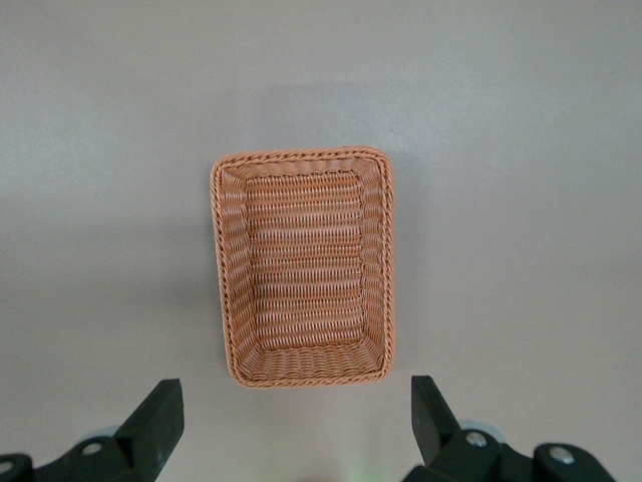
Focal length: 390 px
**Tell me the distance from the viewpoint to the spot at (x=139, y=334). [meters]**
The spot at (x=139, y=334) sits about 0.615 m away.

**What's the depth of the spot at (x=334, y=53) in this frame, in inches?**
21.3 in, roughly.

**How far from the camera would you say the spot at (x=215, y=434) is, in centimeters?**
The spot at (x=215, y=434) sits about 64.9 cm away.

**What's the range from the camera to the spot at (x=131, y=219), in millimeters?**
It's about 583 mm away.

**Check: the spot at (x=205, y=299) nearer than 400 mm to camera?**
nope

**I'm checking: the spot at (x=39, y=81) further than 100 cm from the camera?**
nope

